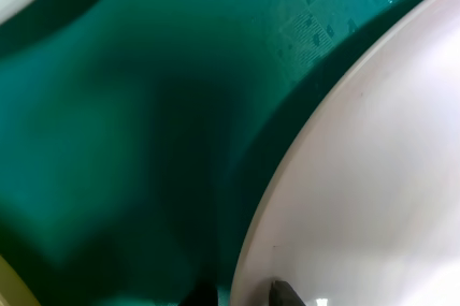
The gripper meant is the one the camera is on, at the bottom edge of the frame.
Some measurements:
claw tip to the white plate @ (418,227) distance:
5.4 centimeters
